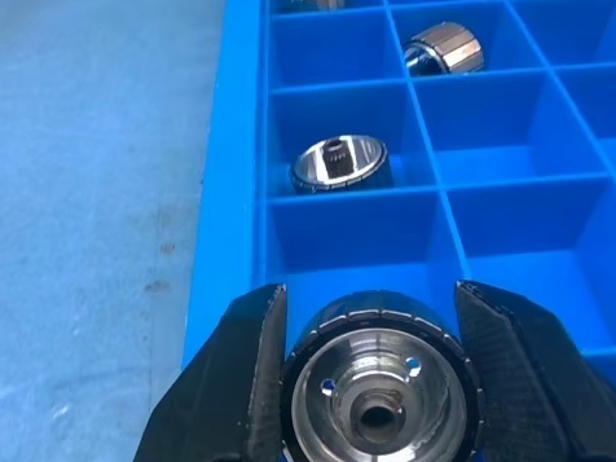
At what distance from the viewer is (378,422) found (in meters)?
0.082

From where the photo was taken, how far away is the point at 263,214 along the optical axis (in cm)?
14.1

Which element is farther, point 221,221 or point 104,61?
point 104,61

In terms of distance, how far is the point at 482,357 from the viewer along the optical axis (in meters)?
0.086

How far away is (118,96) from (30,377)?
0.511ft

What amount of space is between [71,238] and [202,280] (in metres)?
0.110

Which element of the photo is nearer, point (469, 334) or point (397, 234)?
point (469, 334)

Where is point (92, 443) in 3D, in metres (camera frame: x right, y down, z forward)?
(-0.062, 0.062, 0.143)

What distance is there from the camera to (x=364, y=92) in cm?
19.0

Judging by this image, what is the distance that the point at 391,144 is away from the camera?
7.92 inches

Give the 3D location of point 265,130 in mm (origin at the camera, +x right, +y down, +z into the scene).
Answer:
(-14, -33, 167)

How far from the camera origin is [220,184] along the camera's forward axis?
13.3 cm

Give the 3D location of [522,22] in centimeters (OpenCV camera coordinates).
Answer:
(8.8, -8.6, 20.8)

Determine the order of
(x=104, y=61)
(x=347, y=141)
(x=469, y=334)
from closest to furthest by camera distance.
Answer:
(x=469, y=334)
(x=347, y=141)
(x=104, y=61)

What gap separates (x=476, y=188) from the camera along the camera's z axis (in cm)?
14.8

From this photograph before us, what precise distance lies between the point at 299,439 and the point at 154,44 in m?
0.269

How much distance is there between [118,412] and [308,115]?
122 millimetres

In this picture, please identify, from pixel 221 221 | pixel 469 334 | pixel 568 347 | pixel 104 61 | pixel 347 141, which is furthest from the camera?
pixel 104 61

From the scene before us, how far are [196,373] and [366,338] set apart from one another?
29 millimetres

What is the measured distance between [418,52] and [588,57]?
92mm

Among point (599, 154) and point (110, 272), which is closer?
point (599, 154)

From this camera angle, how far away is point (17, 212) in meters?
0.211

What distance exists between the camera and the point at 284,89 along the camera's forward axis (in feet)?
0.625
